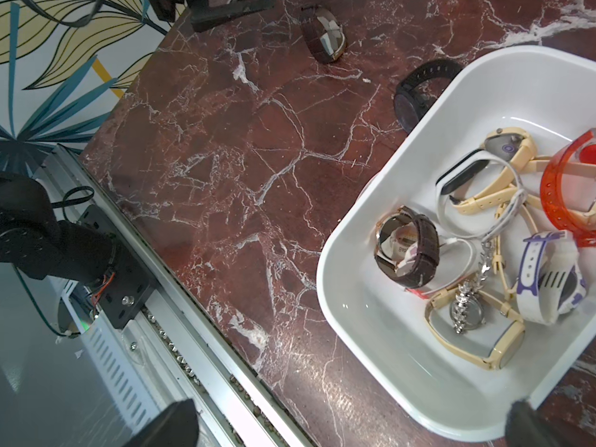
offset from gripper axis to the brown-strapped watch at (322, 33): left by 0.03 metres, up by 0.12 metres
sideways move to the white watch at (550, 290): right by 0.14 metres
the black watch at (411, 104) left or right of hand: right
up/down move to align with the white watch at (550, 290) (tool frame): down by 0.04 metres
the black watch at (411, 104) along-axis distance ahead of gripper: 0.24 metres
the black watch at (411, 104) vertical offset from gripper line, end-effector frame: up by 0.06 metres
